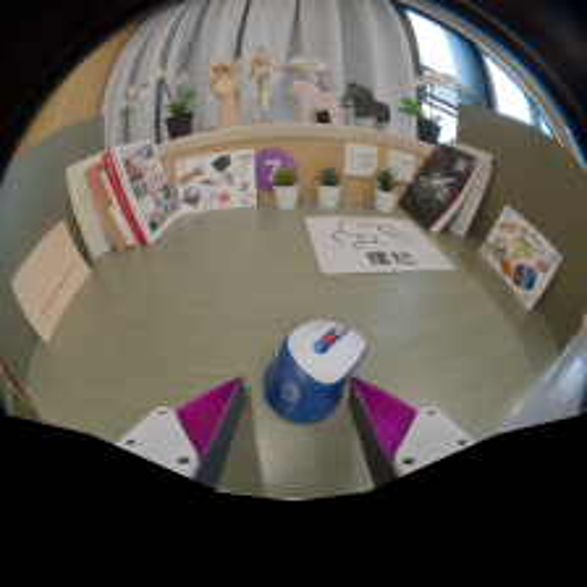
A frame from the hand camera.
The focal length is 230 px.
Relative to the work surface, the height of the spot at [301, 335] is 4.0 cm.
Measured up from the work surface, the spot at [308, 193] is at 2.1 cm.
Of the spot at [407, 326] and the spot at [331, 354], the spot at [331, 354] is higher.
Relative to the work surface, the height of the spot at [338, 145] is 15.4 cm.
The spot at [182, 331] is 0.0 cm above the work surface.
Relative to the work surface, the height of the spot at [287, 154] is 12.6 cm.
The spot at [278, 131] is 18.8 cm above the work surface.
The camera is 19.7 cm above the work surface.
